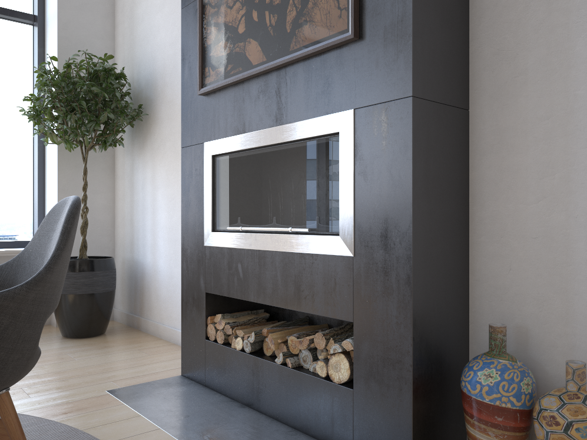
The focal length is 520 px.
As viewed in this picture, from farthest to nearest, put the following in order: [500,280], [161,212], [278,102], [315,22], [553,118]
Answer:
[161,212]
[278,102]
[315,22]
[500,280]
[553,118]

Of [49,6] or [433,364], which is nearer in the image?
[433,364]

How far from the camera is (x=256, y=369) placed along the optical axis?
2241 mm

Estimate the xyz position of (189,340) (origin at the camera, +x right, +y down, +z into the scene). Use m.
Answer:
(-0.54, 0.62, 2.70)

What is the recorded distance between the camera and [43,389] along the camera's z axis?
99.5 inches

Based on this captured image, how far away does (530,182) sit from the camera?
1656 millimetres

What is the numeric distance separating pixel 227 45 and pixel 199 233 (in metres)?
0.91

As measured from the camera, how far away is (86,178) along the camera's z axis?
3740 mm

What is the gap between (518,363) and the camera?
156 cm

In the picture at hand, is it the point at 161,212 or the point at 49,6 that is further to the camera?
the point at 49,6

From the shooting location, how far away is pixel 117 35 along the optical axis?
14.0ft

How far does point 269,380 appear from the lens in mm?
2171

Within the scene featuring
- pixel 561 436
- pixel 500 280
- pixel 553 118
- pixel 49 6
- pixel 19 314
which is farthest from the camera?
pixel 49 6

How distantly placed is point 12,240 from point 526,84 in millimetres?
3979

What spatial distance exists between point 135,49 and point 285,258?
2681 millimetres

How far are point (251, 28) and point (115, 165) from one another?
96.4 inches

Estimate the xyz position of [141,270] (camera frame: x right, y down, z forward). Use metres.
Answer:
(-1.15, 0.38, 3.92)

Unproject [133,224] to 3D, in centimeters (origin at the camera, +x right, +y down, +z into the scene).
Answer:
(-123, 3, 402)

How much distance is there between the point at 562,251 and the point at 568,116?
41cm

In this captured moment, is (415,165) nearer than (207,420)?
Yes

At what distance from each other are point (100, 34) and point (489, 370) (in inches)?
156

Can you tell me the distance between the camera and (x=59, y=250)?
1347mm

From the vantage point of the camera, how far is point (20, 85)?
428 cm
